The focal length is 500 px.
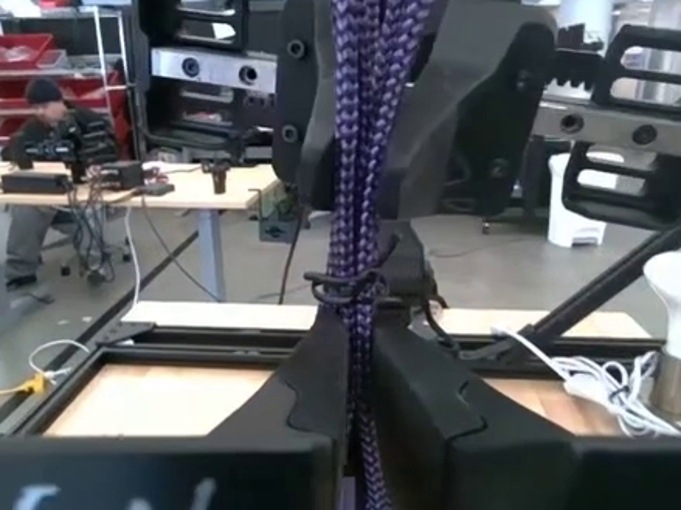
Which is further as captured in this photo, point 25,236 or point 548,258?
point 548,258

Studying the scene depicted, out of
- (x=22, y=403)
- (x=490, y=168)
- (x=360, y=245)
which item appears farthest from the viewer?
(x=22, y=403)

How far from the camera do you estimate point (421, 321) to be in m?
0.667

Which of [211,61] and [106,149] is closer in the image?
[211,61]

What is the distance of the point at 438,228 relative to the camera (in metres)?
4.106

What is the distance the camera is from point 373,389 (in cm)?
9.6

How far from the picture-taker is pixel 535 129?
0.155 meters

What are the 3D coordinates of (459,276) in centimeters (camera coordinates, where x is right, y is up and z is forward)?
(74.5, -13.6, 319.8)

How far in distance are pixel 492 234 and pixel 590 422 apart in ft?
11.726

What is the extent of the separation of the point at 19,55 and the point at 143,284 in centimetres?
291.2

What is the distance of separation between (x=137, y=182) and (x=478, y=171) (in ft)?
6.501

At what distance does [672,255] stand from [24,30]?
5.445 metres

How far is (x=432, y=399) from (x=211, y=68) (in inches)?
5.45

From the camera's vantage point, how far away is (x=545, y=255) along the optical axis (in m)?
3.527

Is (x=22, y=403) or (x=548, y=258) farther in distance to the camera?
(x=548, y=258)

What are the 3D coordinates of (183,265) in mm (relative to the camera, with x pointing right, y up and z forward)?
(-996, -69, 3143)

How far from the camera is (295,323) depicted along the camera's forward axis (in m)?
0.724

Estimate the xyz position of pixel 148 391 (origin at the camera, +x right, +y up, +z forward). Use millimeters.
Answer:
(-225, -160, 576)

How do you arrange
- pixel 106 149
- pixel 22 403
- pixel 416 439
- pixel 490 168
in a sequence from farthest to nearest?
pixel 106 149, pixel 22 403, pixel 490 168, pixel 416 439

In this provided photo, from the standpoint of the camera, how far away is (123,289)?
9.611ft

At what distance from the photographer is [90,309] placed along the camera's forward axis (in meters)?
2.695

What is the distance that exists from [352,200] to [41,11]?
17.768 ft

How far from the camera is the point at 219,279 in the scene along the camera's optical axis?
2.178 m
